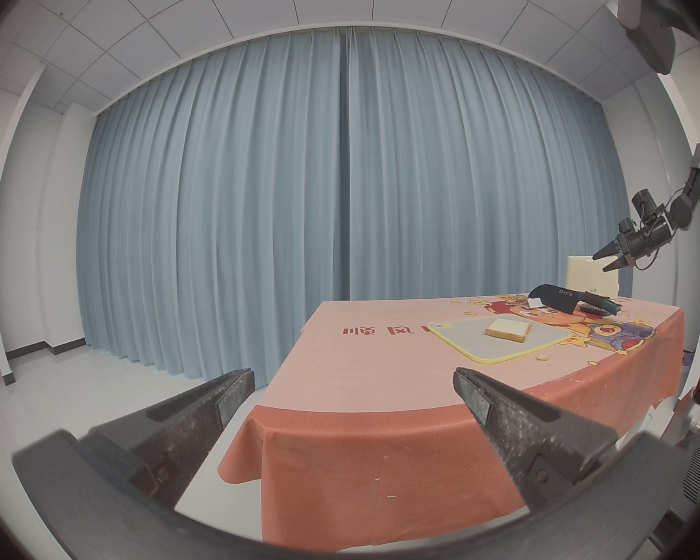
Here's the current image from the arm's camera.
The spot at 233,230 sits 123.1 centimeters from the camera.
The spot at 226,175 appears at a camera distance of 118.6 centimeters.
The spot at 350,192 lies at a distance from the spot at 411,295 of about 70.6 centimeters.
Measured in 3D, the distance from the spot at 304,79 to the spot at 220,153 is 79.2 centimeters.
